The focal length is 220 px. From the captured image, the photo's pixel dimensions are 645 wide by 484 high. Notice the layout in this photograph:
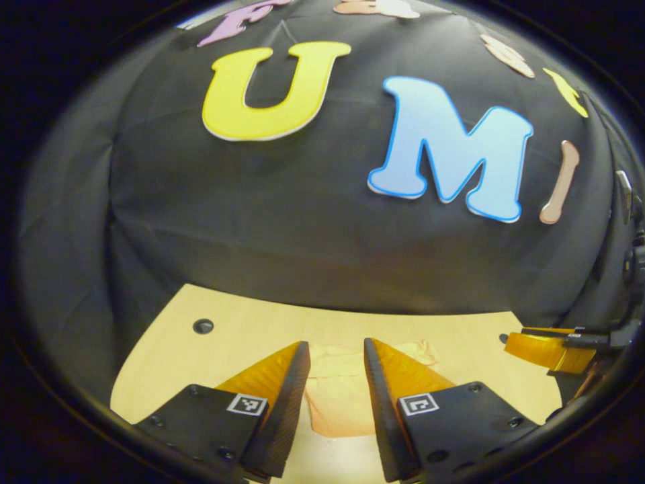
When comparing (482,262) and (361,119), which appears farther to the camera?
(482,262)

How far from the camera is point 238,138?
43.5 cm

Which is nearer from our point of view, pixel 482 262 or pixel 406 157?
pixel 406 157

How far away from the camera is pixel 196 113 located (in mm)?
424

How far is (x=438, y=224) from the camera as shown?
477mm

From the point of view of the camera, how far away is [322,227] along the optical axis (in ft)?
1.67

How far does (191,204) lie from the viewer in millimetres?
507

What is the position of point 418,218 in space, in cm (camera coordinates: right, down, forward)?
(23.1, -6.7, 47.8)

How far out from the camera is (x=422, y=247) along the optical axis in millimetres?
506

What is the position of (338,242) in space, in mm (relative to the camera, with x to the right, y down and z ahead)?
(38, 1, 517)

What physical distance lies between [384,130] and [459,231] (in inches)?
13.50

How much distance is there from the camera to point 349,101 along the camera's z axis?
39.8 cm

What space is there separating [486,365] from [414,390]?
63.1 cm

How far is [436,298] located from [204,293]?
2.360ft

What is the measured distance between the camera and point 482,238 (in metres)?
0.48

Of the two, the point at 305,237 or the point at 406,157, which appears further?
the point at 305,237

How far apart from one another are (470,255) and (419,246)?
0.17 meters

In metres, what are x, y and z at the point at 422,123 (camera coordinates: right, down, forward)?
(0.219, -0.310, 0.380)

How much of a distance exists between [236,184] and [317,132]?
239mm

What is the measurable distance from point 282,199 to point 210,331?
0.42 m

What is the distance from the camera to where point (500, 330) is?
53.2 centimetres
